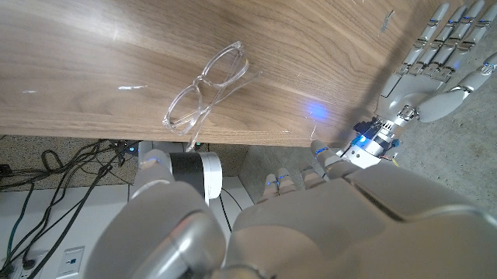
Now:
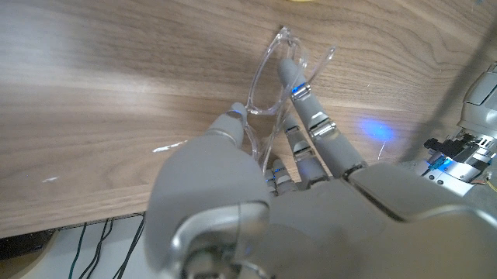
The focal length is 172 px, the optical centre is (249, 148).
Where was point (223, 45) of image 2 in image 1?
[180, 17]
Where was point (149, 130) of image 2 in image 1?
[116, 70]
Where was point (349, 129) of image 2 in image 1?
[284, 107]
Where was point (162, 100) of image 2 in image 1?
[129, 48]
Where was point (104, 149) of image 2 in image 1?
[77, 77]
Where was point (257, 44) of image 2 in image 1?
[207, 22]
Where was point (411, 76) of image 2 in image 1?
[334, 76]
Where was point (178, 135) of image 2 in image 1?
[140, 79]
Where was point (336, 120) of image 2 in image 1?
[273, 98]
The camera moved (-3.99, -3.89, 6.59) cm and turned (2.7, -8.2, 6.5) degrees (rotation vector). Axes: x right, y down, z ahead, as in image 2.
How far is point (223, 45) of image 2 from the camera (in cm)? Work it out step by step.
Same point in image 1: (180, 17)
Lens distortion: small, but non-square pixels can throw off triangulation
Depth ≈ 13.2 cm
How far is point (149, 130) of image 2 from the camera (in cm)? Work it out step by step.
Same point in image 1: (116, 70)
Lens distortion: small, but non-square pixels can throw off triangulation
Depth ≈ 13.8 cm
